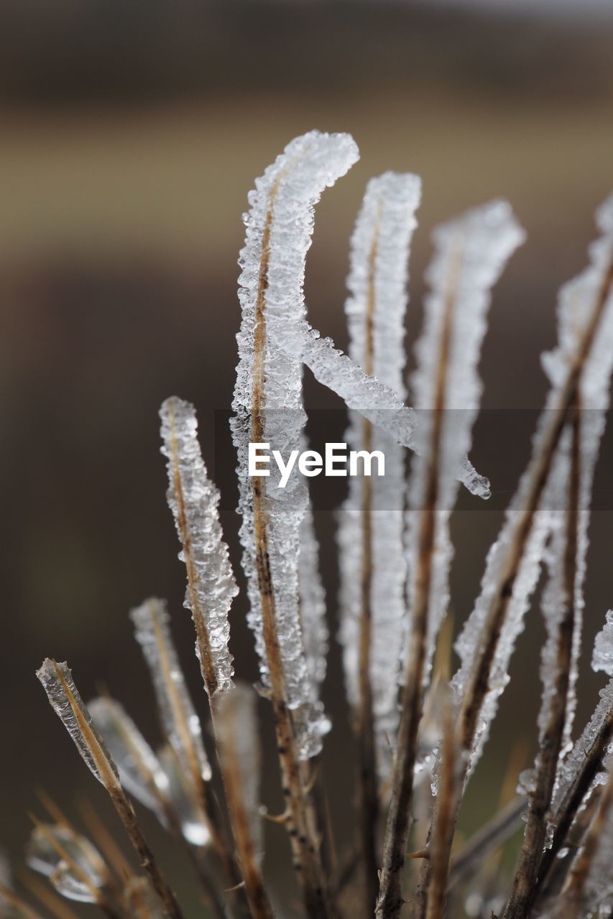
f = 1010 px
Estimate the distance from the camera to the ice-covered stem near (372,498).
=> 109 millimeters
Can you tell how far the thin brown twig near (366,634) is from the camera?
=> 111 millimeters
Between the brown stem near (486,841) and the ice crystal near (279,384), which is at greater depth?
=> the brown stem
